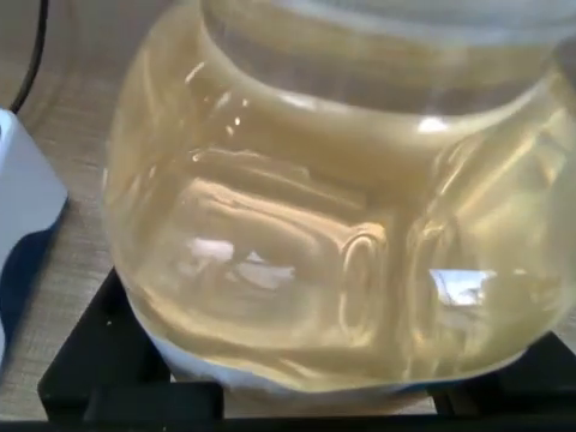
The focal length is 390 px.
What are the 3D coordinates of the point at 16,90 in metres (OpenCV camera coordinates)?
(-0.168, -0.078, 0.225)

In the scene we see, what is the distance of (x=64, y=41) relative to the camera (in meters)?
0.251

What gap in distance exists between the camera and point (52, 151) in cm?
21.2

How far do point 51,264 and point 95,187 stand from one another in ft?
0.157

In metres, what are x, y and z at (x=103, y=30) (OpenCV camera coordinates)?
(-0.130, -0.132, 0.263)

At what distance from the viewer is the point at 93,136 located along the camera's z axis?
0.727ft

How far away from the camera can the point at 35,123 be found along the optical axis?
0.716 feet

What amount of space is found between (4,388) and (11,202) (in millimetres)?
81

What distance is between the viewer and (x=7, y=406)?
152 mm

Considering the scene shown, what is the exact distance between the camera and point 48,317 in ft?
0.563

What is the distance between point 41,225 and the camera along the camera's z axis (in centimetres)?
17.2

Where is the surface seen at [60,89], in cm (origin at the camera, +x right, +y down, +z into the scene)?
(-14.3, -8.0, 23.2)

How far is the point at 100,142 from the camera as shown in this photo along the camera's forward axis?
0.725 ft

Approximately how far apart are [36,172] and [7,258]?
0.039 m

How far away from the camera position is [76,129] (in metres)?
0.221

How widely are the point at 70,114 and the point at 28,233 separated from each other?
97 mm

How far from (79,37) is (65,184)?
0.388ft

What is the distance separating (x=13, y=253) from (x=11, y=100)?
0.410 feet
